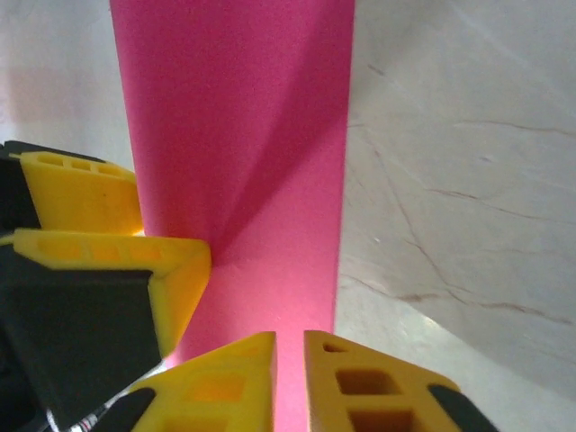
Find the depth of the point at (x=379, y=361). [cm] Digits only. 7
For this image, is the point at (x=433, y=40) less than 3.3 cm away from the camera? no
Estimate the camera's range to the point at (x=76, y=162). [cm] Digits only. 16
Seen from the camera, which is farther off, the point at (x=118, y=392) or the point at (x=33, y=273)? point at (x=118, y=392)
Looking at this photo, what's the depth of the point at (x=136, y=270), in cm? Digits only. 10
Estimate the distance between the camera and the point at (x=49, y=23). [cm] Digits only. 21
